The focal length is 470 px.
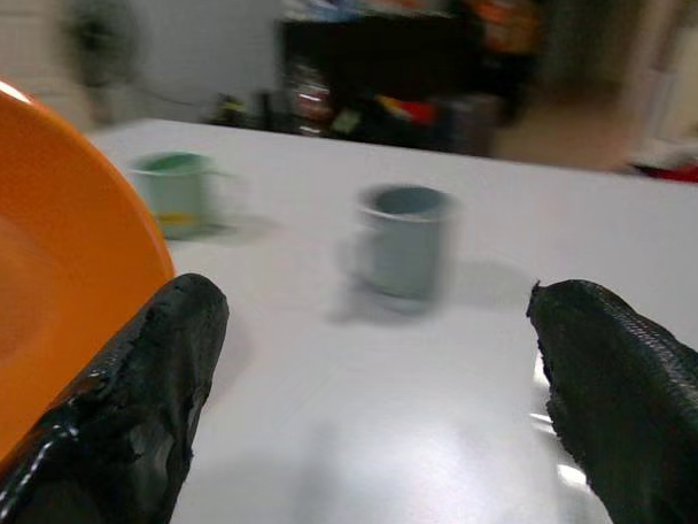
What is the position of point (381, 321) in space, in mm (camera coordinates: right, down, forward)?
(25, 47, 368)

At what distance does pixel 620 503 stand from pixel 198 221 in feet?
1.54

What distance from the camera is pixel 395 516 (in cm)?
23.3

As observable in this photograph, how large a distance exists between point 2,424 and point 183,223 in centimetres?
31.4

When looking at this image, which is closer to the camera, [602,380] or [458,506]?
[602,380]

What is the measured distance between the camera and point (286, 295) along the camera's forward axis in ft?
1.31

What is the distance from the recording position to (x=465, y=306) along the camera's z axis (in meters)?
0.38

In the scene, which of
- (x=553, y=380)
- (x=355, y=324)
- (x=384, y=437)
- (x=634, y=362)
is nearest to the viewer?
(x=634, y=362)

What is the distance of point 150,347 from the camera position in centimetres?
6.9

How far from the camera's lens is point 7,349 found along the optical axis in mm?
196

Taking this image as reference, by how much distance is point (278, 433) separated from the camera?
27.6cm

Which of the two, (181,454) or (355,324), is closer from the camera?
(181,454)

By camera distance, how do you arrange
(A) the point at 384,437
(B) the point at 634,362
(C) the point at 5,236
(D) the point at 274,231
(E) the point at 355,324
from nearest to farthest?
(B) the point at 634,362 → (C) the point at 5,236 → (A) the point at 384,437 → (E) the point at 355,324 → (D) the point at 274,231

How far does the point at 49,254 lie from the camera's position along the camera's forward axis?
0.20 meters

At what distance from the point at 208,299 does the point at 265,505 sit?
187 mm

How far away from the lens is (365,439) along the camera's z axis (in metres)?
0.27

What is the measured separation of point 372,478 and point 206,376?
0.628ft

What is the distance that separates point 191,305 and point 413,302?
1.033ft

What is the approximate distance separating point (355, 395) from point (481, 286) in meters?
0.17

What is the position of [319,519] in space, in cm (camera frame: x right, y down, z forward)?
(-1.5, 12.9, 23.1)

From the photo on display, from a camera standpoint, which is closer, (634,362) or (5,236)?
(634,362)

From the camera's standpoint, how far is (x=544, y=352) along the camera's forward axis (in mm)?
98

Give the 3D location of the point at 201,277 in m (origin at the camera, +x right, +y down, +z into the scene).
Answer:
(-0.031, 0.003, 0.097)
